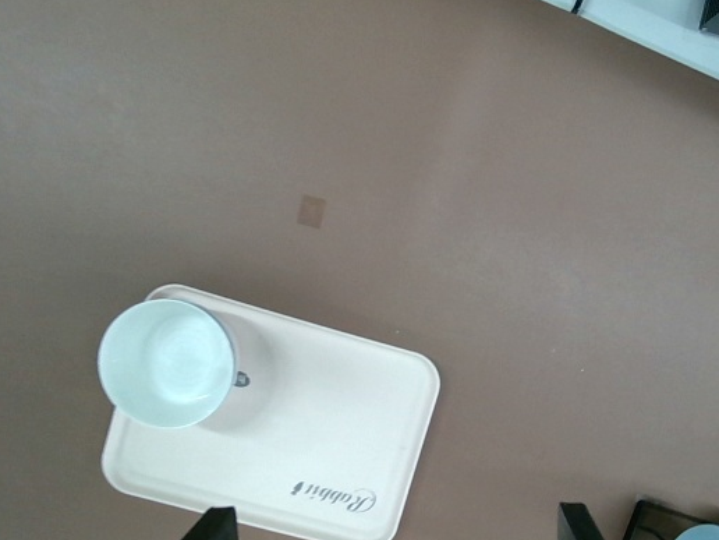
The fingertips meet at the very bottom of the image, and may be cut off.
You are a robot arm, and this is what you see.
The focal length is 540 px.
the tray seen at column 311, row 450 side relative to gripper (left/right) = left
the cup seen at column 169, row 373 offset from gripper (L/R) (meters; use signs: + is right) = -0.25
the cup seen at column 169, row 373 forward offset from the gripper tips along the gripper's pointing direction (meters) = 0.36
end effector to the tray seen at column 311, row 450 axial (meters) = 0.39
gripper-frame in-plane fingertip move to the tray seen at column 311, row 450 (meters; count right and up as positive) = (-0.12, -0.12)
